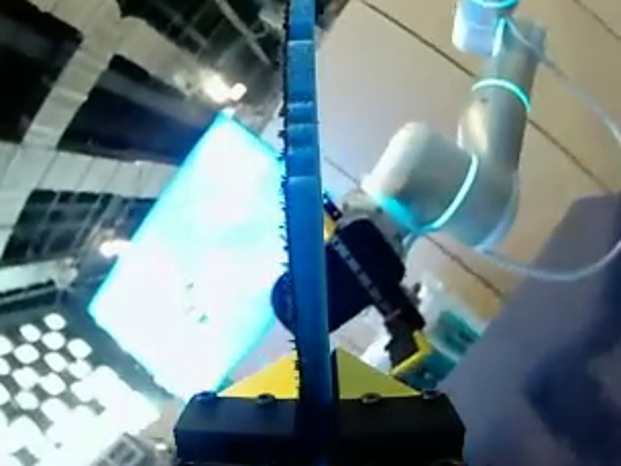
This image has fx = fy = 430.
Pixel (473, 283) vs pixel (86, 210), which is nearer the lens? pixel (473, 283)
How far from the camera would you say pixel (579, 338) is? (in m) 0.60 metres
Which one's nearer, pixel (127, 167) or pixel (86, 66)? pixel (86, 66)
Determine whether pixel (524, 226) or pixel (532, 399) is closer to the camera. pixel (532, 399)
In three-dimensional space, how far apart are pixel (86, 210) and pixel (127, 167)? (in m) 1.08 metres
